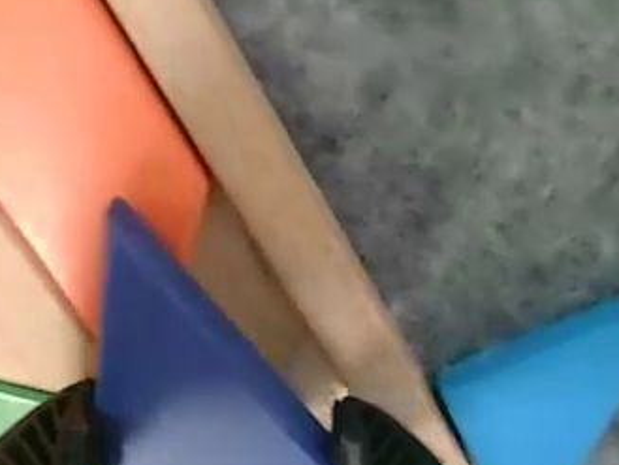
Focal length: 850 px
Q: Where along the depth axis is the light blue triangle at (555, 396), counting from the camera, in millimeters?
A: 130 mm
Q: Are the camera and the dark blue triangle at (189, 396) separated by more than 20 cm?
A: nope
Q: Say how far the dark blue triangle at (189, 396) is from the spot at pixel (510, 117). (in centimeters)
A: 5.8 cm
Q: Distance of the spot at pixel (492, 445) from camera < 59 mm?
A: nope
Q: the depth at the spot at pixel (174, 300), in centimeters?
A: 10.5 cm
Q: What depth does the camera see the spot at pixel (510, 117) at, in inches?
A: 4.8 in
